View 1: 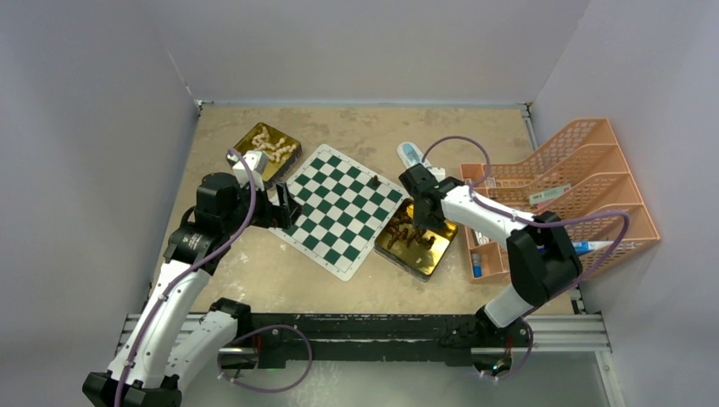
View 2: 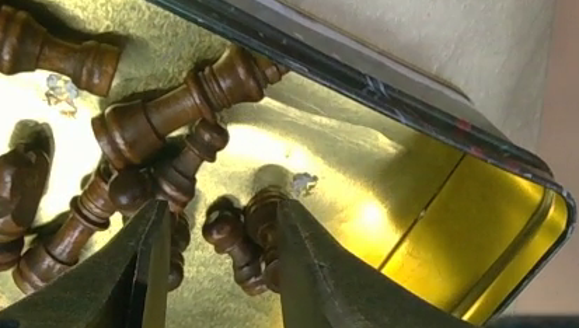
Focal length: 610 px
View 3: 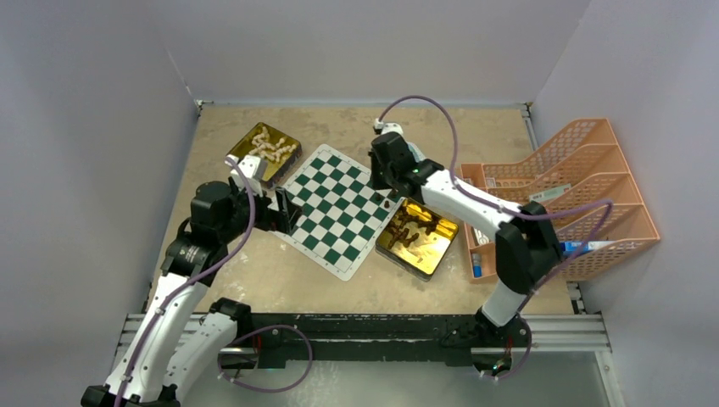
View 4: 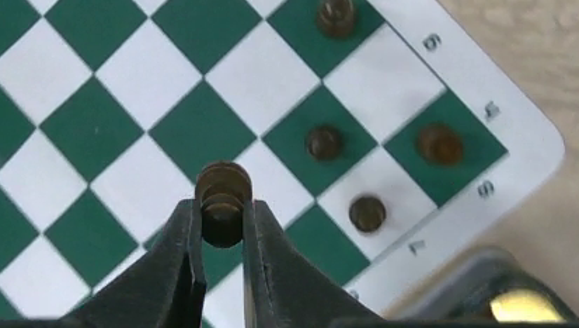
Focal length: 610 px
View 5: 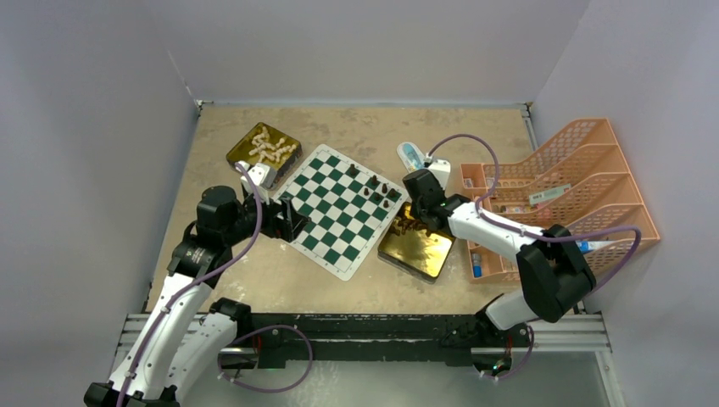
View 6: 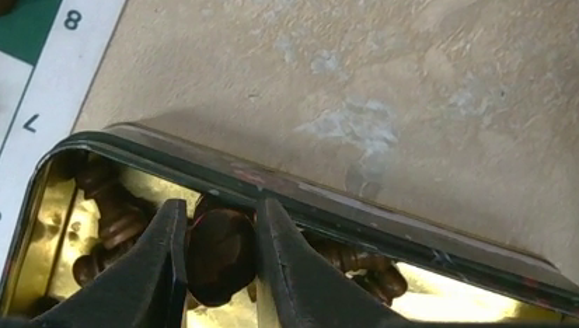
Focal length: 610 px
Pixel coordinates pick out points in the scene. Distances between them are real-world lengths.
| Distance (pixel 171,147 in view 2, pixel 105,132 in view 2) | 2.3 cm |
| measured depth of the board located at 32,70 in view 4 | 27.6 cm |
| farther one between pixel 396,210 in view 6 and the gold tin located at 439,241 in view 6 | pixel 396,210 in view 6 |
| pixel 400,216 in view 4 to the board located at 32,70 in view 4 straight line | 18.1 cm |
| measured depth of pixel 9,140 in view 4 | 28.1 cm |
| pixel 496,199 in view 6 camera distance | 21.1 cm |
